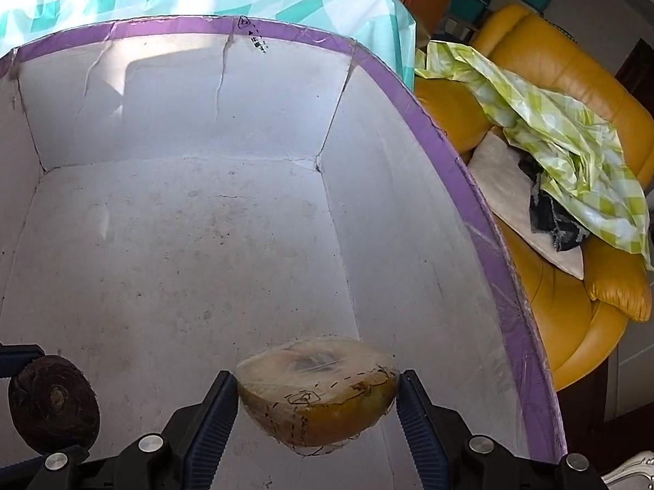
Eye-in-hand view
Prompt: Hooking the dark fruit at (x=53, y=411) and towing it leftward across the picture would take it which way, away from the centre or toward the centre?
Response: Away from the centre.

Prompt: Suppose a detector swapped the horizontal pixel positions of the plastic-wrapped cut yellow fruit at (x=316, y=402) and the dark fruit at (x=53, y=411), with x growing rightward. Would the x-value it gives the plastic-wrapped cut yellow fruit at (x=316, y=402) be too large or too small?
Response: Too small.

